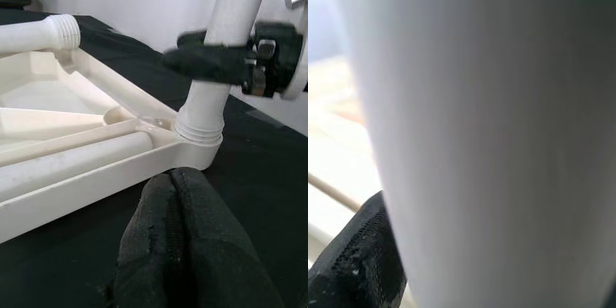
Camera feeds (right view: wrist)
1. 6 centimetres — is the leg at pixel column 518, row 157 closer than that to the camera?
yes
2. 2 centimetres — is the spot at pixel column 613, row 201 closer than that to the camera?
no
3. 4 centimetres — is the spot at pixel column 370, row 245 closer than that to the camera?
no
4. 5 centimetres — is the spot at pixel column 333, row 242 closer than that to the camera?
no
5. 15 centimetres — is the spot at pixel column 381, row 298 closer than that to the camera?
yes
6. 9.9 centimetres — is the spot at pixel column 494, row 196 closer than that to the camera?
yes
